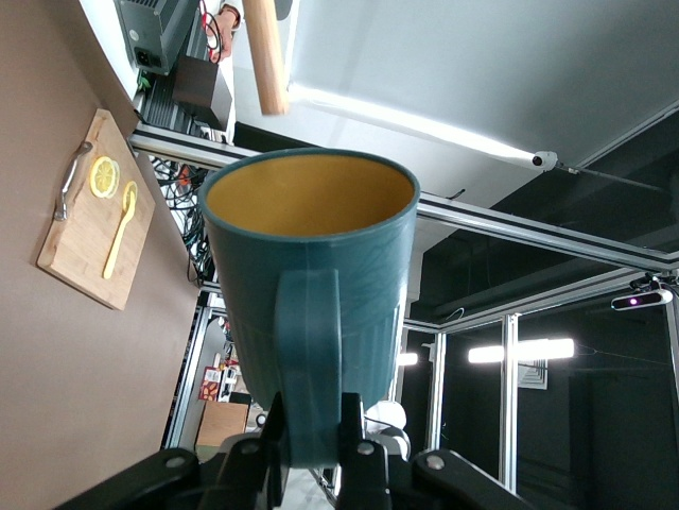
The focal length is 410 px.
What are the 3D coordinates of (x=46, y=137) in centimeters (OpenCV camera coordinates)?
(-34.6, -14.2, 47.6)

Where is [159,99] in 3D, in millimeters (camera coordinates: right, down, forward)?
(-339, -296, 756)

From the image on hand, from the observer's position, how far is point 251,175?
0.560 ft

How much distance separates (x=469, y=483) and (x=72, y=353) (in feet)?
2.418

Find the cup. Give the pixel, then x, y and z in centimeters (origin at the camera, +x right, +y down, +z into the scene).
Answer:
(318, 255), at (-0.7, -0.1, 12.0)

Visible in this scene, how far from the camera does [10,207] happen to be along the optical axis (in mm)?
437

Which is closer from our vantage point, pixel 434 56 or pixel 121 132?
pixel 121 132

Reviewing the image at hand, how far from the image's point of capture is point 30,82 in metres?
0.429

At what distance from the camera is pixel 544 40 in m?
2.640

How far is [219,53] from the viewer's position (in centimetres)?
105.7

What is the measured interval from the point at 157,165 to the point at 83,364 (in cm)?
42.9

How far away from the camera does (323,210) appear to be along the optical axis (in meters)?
0.191

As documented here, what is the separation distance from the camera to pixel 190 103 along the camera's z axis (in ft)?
2.466

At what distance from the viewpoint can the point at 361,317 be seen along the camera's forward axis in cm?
13.7

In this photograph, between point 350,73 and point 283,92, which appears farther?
point 350,73

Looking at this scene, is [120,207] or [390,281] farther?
[120,207]

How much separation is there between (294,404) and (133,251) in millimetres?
793

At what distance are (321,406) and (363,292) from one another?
0.121ft
